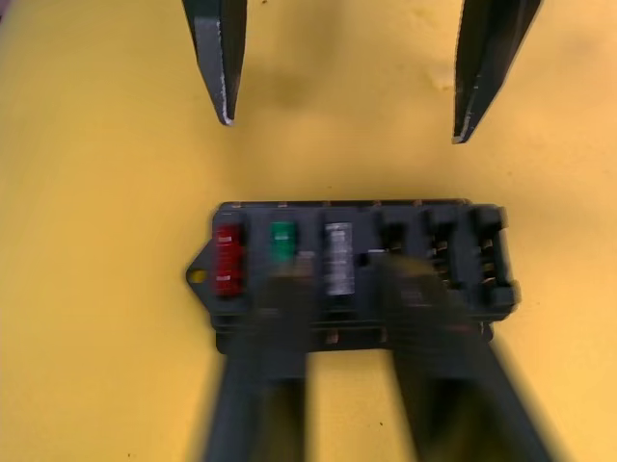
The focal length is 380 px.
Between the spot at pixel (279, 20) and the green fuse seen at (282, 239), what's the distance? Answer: 4 inches
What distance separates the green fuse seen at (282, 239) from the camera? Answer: 4 inches
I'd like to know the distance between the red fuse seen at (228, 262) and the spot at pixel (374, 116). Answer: 3 inches
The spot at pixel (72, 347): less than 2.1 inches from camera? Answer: no
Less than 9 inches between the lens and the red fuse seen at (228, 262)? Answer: yes
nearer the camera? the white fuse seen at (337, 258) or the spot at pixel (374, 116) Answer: the white fuse seen at (337, 258)
